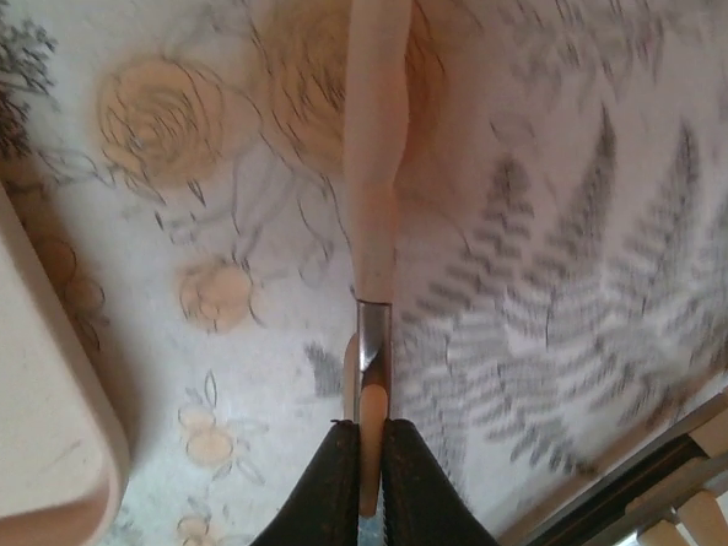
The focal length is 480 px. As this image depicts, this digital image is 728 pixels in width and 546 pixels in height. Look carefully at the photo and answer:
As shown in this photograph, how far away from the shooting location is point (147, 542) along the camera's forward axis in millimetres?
137

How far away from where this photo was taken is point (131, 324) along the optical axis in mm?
114

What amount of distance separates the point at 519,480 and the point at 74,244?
0.13 metres

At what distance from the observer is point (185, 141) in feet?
0.33

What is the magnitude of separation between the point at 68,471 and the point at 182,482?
0.03 m

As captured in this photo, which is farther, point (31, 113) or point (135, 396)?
point (135, 396)

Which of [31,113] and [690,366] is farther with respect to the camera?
[690,366]

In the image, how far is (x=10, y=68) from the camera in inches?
3.77

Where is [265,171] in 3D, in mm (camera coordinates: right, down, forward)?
(-21, -22, 104)

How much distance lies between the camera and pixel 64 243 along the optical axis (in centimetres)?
10.8

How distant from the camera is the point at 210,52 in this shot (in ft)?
0.32

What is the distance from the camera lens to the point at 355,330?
4.59 inches

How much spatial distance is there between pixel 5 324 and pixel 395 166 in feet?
0.32

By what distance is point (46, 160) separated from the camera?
3.99 inches

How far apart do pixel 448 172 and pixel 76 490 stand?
5.05 inches

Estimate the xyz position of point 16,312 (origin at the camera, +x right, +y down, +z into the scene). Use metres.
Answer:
(-0.082, 0.009, 0.111)

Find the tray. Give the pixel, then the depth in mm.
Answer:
(16, 439), 122 mm
